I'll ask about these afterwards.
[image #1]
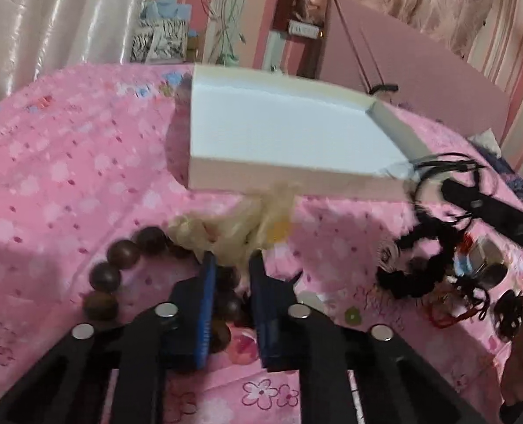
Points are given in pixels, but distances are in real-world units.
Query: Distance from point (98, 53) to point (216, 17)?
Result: My estimate is 0.708 meters.
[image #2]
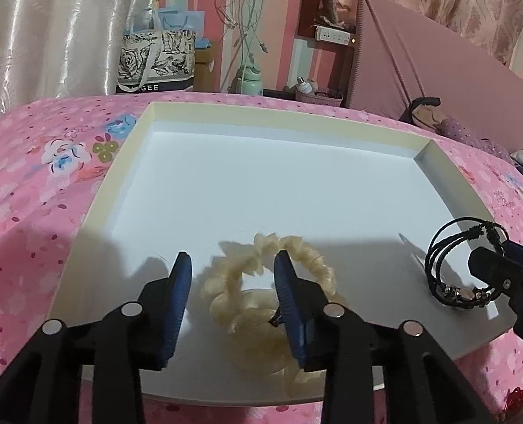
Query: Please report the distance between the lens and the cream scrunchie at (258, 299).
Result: Depth: 0.130 meters.
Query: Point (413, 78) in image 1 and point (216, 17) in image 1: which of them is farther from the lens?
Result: Point (413, 78) in image 1 is deeper.
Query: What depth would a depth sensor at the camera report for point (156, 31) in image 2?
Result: 0.564 meters.
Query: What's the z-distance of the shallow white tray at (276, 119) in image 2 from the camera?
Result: I'd say 0.259 meters.
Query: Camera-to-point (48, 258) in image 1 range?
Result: 0.134 meters or so.
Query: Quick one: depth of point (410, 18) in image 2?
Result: Around 0.801 meters.
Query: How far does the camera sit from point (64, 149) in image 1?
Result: Its depth is about 0.197 meters.
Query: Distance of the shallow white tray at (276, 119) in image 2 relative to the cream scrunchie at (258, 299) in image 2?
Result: I get 0.187 meters.
